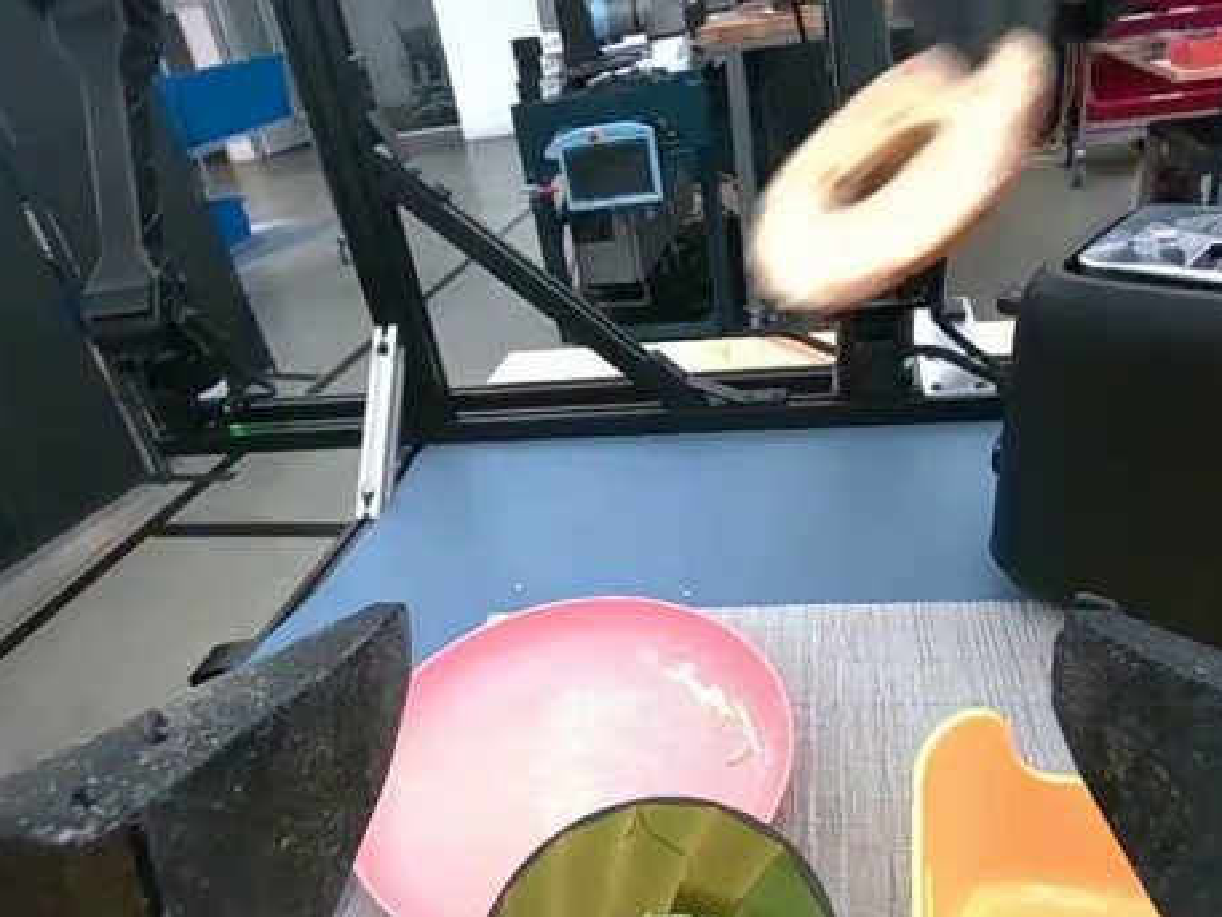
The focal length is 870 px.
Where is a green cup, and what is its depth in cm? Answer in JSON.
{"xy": [664, 856], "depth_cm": 24.4}
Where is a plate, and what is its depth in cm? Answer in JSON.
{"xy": [602, 704], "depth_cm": 41.6}
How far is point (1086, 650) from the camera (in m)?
0.10
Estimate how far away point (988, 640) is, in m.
0.42
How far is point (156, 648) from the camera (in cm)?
198.1
